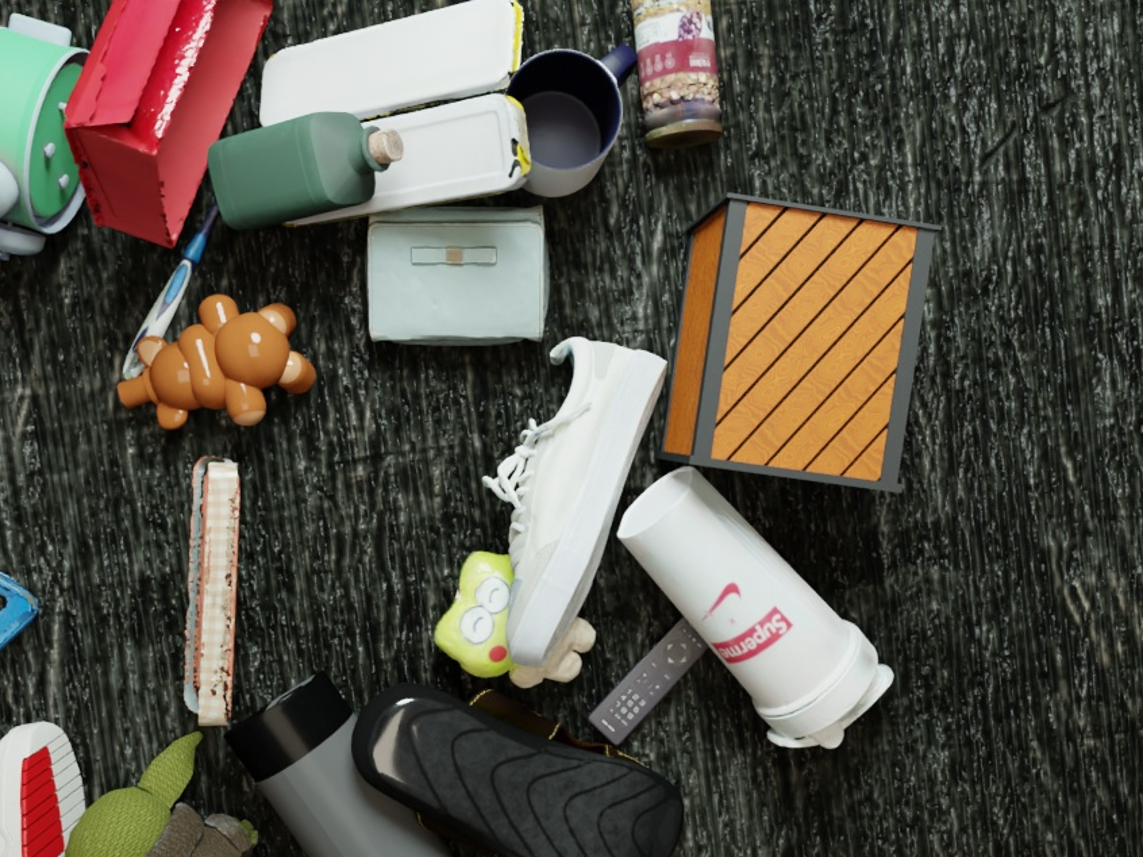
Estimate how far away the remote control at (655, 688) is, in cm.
92.5
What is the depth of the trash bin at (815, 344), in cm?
85.6
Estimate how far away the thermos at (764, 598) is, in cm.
87.8
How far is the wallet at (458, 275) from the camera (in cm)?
88.2
